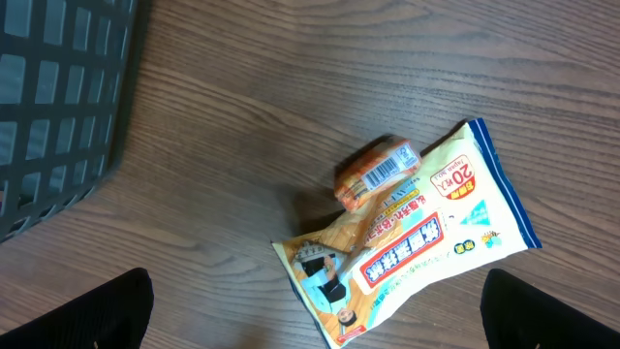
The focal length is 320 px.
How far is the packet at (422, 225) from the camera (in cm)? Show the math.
Physical span ≈ 21.9 cm
Edges: (294, 290), (508, 182)
Span in pixels = √((508 - 294)² + (290 - 182)²) = 240 px
Distance = focal length · physical span / span in pixels = 320 · 21.9 / 240 = 29.2 cm
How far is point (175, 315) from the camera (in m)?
0.35
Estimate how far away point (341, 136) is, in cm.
30.2
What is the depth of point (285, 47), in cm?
29.0
